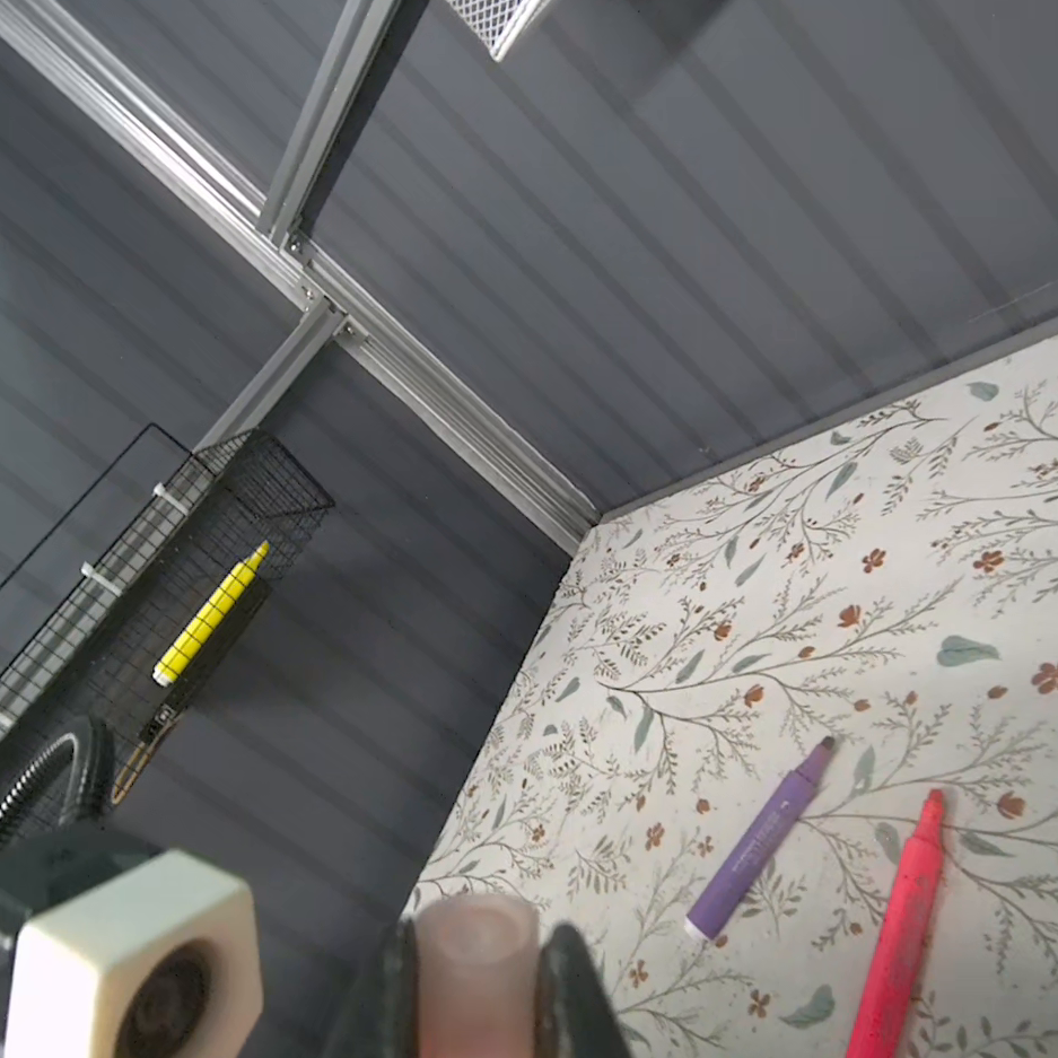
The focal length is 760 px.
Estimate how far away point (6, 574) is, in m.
0.638
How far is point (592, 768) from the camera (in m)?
0.581
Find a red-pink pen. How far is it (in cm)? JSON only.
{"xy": [894, 968], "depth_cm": 30.6}
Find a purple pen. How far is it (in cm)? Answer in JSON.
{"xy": [751, 855], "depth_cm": 39.9}
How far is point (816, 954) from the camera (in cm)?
34.9
